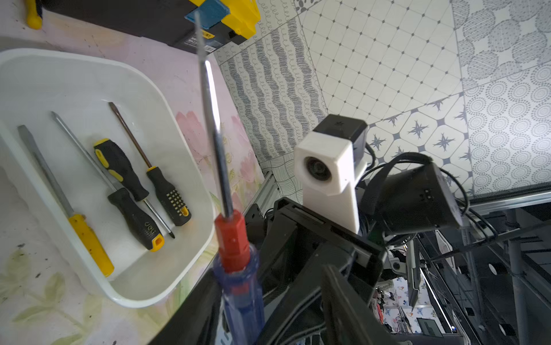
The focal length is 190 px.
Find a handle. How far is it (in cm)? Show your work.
Pixel: (169, 197)
Edges: (150, 168), (186, 222)
Size in the image = sqrt((186 - 150)^2 + (222 - 168)^2) = 65 px
Actual size ≈ 9.3 cm
Depth = focal length * actual size / size in the image = 190 * 9.3 / 65 = 27.2 cm
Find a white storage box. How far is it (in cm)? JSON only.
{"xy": [69, 84], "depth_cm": 22.1}
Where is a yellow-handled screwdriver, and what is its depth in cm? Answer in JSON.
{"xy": [85, 233], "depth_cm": 19.9}
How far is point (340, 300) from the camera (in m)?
0.075
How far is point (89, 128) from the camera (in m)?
0.241
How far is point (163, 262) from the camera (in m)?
0.261
